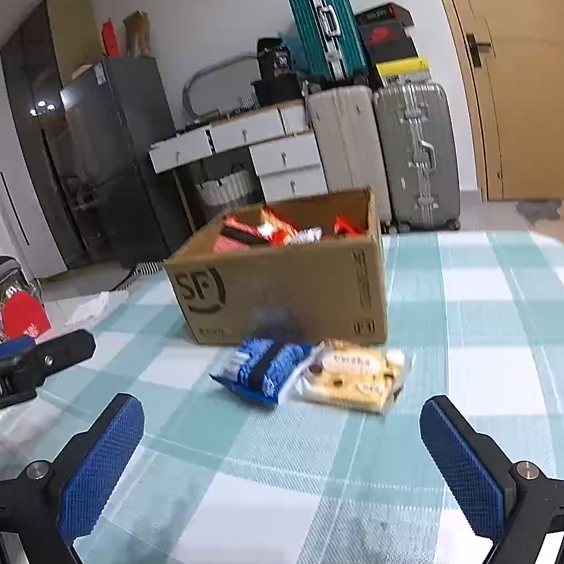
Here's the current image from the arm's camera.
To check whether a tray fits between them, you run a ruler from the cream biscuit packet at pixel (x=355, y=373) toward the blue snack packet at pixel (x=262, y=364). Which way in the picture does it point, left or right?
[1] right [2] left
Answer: [2] left
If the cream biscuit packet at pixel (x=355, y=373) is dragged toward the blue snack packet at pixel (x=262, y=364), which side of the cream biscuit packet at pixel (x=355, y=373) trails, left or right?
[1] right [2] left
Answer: [1] right
